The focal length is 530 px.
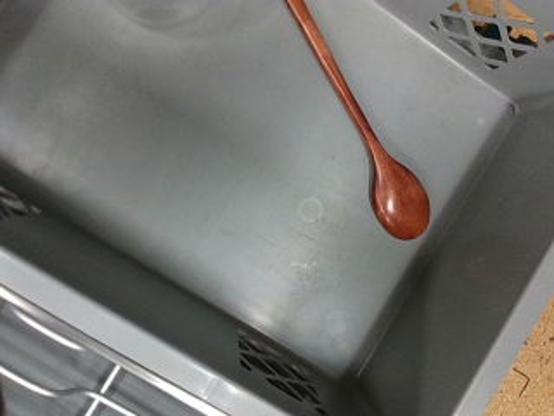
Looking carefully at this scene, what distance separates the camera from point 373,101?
39.8cm

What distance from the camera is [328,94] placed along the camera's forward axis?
0.393 metres

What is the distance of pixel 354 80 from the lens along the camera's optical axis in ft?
1.298

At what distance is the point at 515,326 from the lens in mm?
298

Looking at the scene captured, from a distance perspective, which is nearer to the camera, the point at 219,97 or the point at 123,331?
the point at 123,331

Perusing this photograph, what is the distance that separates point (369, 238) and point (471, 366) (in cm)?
12.5

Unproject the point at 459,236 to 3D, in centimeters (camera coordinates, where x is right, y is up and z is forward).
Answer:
(12.7, -2.2, 38.8)

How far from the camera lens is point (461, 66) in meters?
0.407

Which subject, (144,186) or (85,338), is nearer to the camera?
(85,338)

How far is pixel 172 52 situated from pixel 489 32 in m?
0.219

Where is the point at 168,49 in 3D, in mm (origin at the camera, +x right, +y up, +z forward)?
(-83, 111, 376)

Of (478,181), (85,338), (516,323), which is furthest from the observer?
(478,181)

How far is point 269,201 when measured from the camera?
15.28 inches

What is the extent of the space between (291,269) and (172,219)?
94mm

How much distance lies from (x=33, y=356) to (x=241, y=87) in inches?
9.00

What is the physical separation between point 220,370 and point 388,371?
14.3 centimetres

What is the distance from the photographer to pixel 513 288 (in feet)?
1.013

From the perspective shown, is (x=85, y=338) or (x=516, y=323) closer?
(x=85, y=338)

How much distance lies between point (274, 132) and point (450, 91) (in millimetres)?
140

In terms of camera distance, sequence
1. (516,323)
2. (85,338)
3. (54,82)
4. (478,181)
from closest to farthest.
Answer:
(85,338) → (516,323) → (54,82) → (478,181)

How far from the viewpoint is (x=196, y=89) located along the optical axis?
37.9cm

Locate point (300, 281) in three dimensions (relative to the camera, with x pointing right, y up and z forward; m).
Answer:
(0.011, -0.055, 0.392)

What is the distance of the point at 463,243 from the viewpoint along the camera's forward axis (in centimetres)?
38.0
